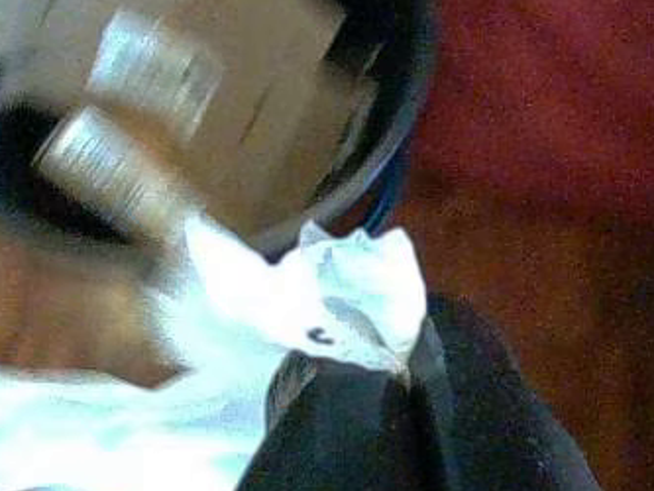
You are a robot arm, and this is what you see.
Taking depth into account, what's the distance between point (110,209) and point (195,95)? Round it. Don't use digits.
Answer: Ten centimetres
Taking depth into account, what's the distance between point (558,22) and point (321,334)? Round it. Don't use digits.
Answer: Forty-five centimetres
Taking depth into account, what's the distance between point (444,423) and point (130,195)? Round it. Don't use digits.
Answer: Forty-nine centimetres
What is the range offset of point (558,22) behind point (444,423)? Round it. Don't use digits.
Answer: Forty-two centimetres
